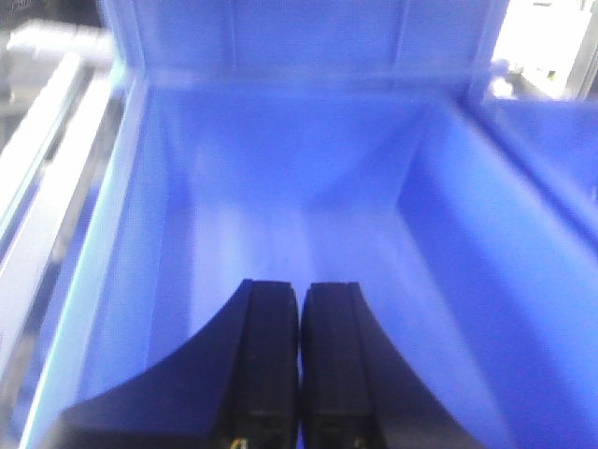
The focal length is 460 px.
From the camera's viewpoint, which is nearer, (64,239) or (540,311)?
(540,311)

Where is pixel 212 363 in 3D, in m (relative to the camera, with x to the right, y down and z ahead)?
(-0.013, 0.028, 0.080)

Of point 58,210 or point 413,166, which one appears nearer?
point 58,210

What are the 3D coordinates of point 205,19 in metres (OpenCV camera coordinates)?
(-0.087, -0.197, 0.494)

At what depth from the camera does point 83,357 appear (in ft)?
0.751

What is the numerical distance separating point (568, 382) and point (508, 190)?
156 mm

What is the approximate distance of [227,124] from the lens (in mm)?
534

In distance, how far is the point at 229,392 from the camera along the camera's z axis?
7.2cm

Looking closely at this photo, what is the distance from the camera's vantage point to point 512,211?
39.5 cm

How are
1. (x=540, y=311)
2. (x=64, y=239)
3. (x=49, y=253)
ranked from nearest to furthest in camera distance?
(x=540, y=311), (x=49, y=253), (x=64, y=239)

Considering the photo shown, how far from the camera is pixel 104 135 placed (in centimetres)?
67.7

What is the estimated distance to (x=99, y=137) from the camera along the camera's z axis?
2.175 ft

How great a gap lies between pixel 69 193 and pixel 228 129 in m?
0.204

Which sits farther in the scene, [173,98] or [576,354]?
[173,98]

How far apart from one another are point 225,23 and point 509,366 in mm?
434

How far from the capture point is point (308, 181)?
59.1cm

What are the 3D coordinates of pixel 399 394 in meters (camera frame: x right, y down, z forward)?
(0.018, 0.031, 0.075)

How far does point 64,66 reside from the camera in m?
0.846

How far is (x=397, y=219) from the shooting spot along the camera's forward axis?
61.5cm

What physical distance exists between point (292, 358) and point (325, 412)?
0.62 inches

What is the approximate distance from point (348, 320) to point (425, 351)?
1.315ft

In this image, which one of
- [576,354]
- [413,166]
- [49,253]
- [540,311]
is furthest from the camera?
[413,166]

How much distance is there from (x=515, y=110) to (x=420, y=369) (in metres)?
0.342
